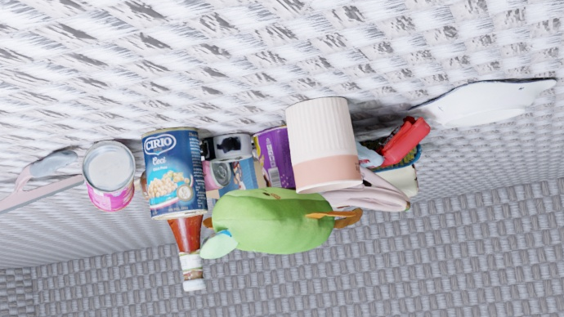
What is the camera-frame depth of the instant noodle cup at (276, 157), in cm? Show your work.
Edge pixels: (271, 127), (281, 187)
True span across the line of sight ≈ 8.8 cm
Span in the image = sqrt((281 - 271)^2 + (187 - 127)^2) = 61 px
Focal length ≈ 750 px
Depth = focal length * true span / span in the image = 750 * 8.8 / 61 = 108.2 cm
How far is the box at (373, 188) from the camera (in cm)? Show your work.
Edge pixels: (322, 193), (417, 190)
True span across the line of sight ≈ 17.6 cm
Span in the image = sqrt((417 - 322)^2 + (193 - 190)^2) = 95 px
Depth = focal length * true span / span in the image = 750 * 17.6 / 95 = 138.9 cm
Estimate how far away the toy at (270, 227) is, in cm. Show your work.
Edge pixels: (203, 222), (361, 213)
True span across the line of sight ≈ 20.7 cm
Span in the image = sqrt((361 - 203)^2 + (222 - 213)^2) = 158 px
Depth = focal length * true span / span in the image = 750 * 20.7 / 158 = 98.3 cm
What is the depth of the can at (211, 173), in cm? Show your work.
Edge pixels: (140, 178), (230, 181)
True span across the line of sight ≈ 14.5 cm
Span in the image = sqrt((230 - 140)^2 + (181 - 178)^2) = 90 px
Depth = focal length * true span / span in the image = 750 * 14.5 / 90 = 120.8 cm
